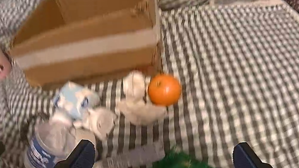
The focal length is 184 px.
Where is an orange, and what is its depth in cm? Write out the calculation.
Position in the image: (164, 89)
Endpoints: (147, 88), (181, 92)
Size in the image = √((181 - 147)² + (92 - 88)²) = 34 px
True size ≈ 5.4 cm
Depth = focal length × true size / size in the image = 184 × 5.4 / 34 = 29.2 cm
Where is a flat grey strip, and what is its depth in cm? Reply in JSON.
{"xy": [135, 157], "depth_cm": 26.4}
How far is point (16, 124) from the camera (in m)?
0.309
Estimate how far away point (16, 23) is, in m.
0.423
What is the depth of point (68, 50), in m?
0.270
